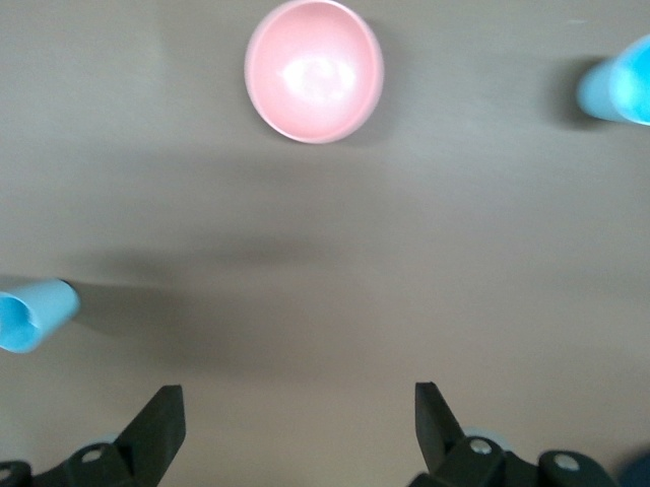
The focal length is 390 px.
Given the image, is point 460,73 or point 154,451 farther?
point 460,73

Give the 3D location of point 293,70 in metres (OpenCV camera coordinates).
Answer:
(-0.037, -0.189, 0.423)

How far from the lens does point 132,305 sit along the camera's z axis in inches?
21.44

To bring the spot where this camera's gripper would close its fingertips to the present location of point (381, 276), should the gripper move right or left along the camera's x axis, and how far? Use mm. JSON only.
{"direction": "right", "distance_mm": 78}

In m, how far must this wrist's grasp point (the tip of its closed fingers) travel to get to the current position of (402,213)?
0.34

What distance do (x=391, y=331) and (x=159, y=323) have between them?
32.0cm

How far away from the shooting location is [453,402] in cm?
52.9

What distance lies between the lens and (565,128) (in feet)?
1.39

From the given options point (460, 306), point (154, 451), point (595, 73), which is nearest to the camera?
point (154, 451)

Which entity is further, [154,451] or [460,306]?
[460,306]

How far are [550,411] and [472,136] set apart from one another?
376 mm

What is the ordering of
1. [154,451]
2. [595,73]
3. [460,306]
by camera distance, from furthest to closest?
1. [460,306]
2. [595,73]
3. [154,451]

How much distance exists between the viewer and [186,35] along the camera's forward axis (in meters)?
0.44

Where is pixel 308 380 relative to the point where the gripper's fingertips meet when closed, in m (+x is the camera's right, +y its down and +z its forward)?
(-0.016, 0.129, 0.381)

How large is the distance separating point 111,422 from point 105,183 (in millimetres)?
374

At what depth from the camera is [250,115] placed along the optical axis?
0.46m

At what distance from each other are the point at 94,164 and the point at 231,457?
464 mm

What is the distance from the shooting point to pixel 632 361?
0.49 metres

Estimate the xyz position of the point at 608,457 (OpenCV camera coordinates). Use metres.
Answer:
(0.379, 0.286, 0.525)

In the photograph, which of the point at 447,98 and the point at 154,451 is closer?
the point at 154,451

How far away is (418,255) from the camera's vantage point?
480mm

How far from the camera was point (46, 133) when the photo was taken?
0.49 metres

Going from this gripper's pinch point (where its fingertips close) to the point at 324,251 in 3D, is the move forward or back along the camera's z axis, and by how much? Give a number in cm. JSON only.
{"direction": "forward", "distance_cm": 32.9}

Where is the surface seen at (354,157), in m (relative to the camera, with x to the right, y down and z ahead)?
(0.032, -0.102, 0.458)

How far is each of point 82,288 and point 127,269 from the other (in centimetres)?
7.8

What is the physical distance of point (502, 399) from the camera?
1.704 feet

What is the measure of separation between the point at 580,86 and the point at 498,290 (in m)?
0.24
